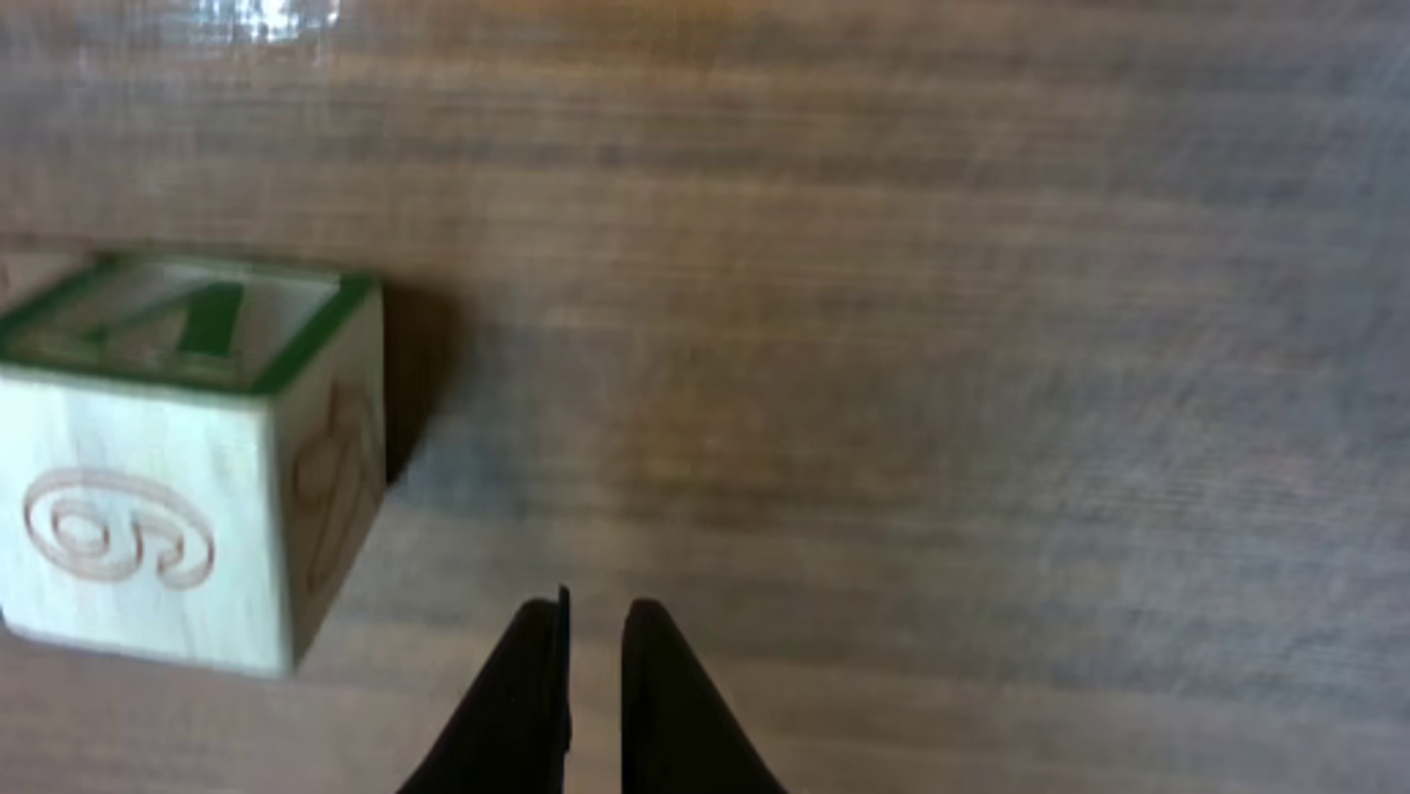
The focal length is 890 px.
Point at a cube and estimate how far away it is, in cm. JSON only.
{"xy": [168, 398], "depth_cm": 7.3}
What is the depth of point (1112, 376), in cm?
9.3
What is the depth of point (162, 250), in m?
0.10
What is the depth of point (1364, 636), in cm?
10.4
